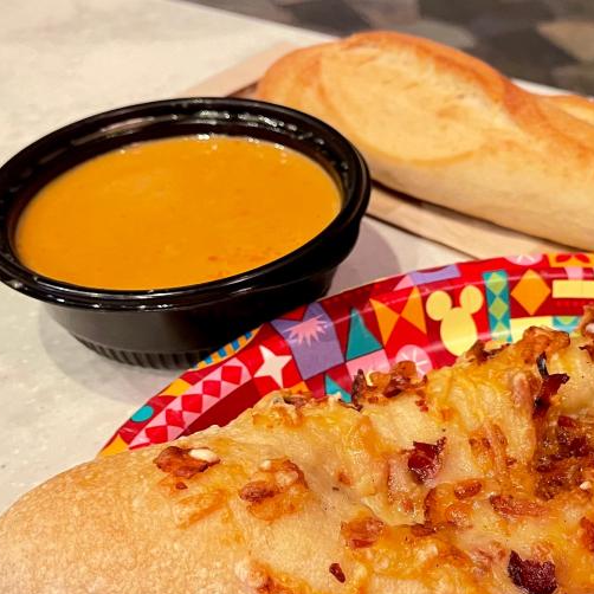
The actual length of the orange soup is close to 11.9 cm.
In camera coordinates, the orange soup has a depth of 47.6 cm.
